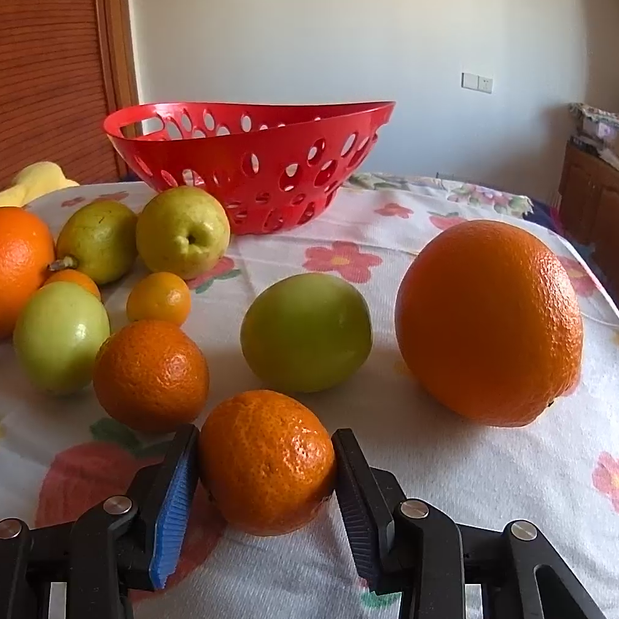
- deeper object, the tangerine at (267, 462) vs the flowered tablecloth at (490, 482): flowered tablecloth
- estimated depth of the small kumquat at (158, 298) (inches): 7
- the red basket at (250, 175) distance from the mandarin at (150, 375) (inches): 6
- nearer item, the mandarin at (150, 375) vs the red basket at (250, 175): mandarin
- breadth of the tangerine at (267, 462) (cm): 4
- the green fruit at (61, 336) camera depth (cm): 15
